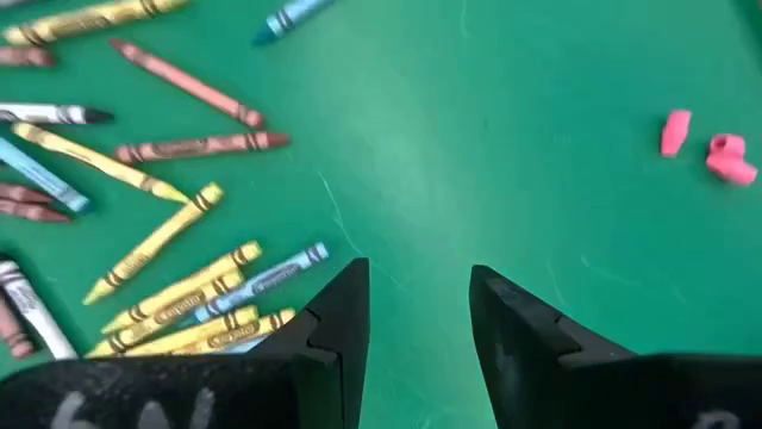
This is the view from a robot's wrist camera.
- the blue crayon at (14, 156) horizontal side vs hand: left
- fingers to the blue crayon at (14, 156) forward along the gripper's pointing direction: 9.3 centimeters
